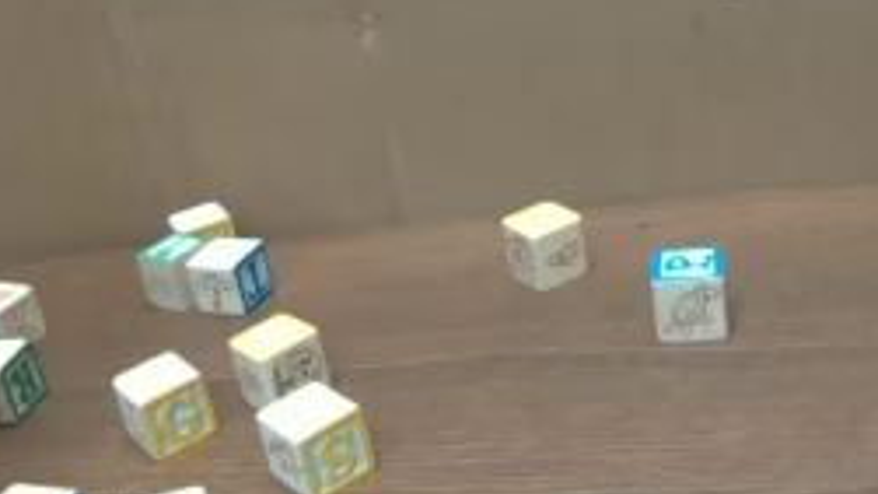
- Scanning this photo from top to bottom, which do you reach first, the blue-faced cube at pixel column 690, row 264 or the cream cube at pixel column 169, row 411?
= the blue-faced cube
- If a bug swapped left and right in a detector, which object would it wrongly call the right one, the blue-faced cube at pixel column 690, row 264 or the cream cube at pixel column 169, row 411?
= the cream cube
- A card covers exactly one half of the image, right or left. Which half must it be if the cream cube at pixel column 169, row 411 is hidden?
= left
